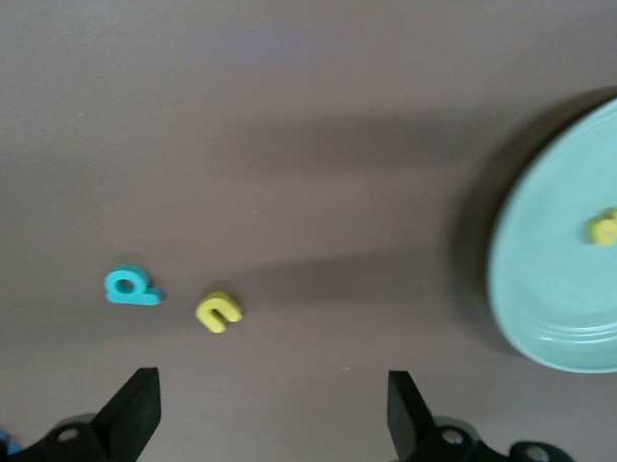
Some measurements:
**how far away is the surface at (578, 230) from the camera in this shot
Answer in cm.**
25.9 centimeters

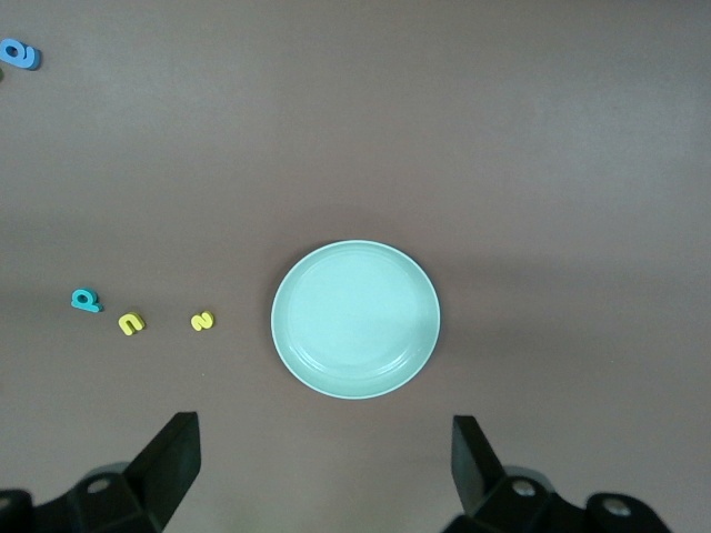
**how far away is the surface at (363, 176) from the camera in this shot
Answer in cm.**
48.8 centimeters

